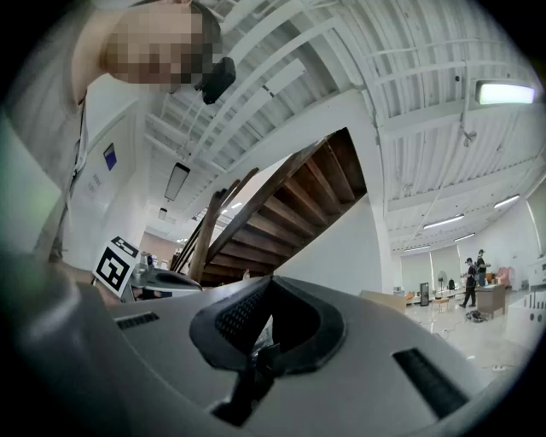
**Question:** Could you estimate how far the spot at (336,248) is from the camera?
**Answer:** Approximately 1.74 m.

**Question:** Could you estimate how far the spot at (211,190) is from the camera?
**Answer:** Approximately 2.01 m.

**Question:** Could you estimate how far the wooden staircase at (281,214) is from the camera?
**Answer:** Approximately 1.41 m.

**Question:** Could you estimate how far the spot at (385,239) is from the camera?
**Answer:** Approximately 1.77 m.

